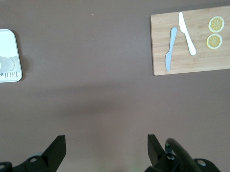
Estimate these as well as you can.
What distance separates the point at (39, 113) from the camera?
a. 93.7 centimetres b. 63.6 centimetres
b. 63.6 centimetres
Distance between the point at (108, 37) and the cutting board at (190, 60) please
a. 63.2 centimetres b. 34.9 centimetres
b. 34.9 centimetres
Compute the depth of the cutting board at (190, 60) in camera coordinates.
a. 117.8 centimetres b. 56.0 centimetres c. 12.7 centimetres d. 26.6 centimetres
b. 56.0 centimetres
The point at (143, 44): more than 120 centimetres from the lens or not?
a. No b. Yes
a. No
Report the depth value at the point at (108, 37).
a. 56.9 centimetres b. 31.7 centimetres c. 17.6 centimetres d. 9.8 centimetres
a. 56.9 centimetres
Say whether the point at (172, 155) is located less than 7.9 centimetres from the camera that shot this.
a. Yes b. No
b. No
